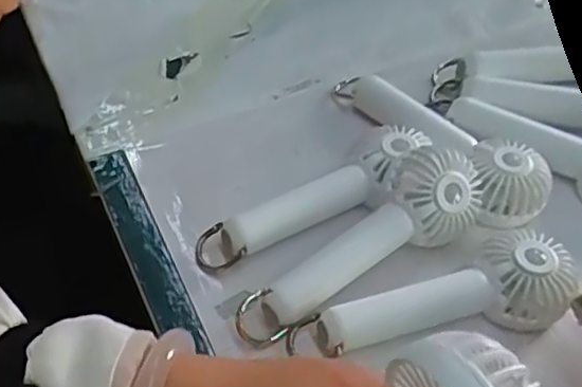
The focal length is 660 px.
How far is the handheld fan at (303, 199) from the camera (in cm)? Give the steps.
Edges: (199, 268), (427, 138)
Actual size ≈ 15.7 cm
Apparent size = √((427 − 199)² + (268 − 138)²) = 262 px
Distance from the camera = focal length × actual size / apparent size = 660 × 15.7 / 262 = 39.5 cm
